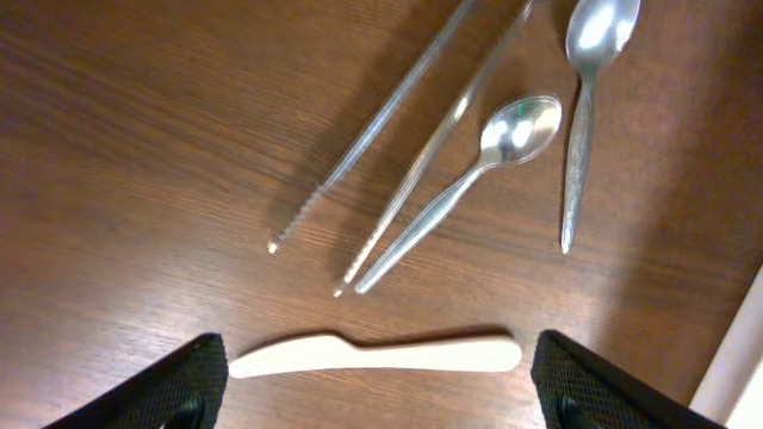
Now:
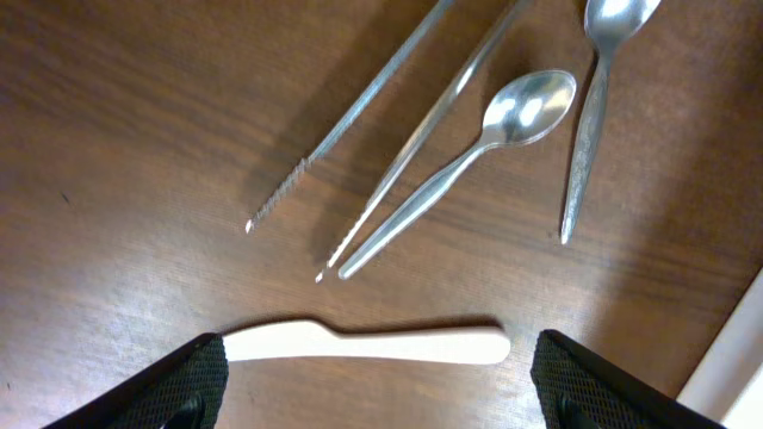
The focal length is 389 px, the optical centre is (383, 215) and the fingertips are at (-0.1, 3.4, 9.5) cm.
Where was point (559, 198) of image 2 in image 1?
[557, 210]
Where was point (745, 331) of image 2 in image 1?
[748, 332]
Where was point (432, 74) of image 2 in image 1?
[431, 105]
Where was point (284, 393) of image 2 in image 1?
[308, 407]
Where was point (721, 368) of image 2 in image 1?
[728, 369]
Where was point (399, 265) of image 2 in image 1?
[411, 279]
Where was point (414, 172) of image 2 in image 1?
[420, 193]
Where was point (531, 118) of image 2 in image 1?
[523, 140]
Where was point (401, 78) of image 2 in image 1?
[404, 109]
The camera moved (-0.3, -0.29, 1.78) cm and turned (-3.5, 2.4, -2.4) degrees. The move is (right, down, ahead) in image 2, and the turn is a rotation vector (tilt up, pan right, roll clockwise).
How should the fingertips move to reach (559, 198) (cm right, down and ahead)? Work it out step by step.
In image 1: (557, 210)
Lens distortion: small
With the camera's turn undone = (557, 210) rotated by (3.5, -2.4, 2.4) degrees = (539, 193)
Parallax in x = 539 - 559 = -20 px
Pixels from centre = 539 - 383 = 156 px
Depth = (focal length * move right - pixels from centre * move ahead) / parallax = (389 * (-0.3) - 156 * 1.78) / (-20) = (-116.7 - 277.68) / (-20) = -394.38 / (-20) = 19.7 cm
Right of the camera = (x - centre x) * depth / focal length = (559 - 383) * 19.7 / 389 = 8.9 cm
Down from the camera = (y - centre y) * depth / focal length = (198 - 215) * 19.7 / 389 = -0.9 cm
From the fingertips = (right, down, depth) - fingertips = (8.9, -0.9, 19.7) - (-0.1, 3.4, 9.5) = (9.0, -4.3, 10.2) cm
Would closing now pinch that exact spot? no
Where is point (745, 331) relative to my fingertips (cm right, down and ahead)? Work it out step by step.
In image 1: (748, 332)
Lens distortion: small
With the camera's turn undone = (748, 332) rotated by (3.5, -2.4, 2.4) degrees = (708, 317)
Parallax in x = 708 - 745 = -37 px
Pixels from centre = 708 - 383 = 325 px
Depth = (focal length * move right - pixels from centre * move ahead) / parallax = (389 * (-0.3) - 325 * 1.78) / (-37) = (-116.7 - 578.5) / (-37) = -695.2 / (-37) = 18.8 cm
Right of the camera: about 17.8 cm
Down from the camera: about 5.7 cm
From the fingertips = (right, down, depth) - fingertips = (17.8, 5.7, 18.8) - (-0.1, 3.4, 9.5) = (17.9, 2.3, 9.3) cm
Would closing now pinch that exact spot? no
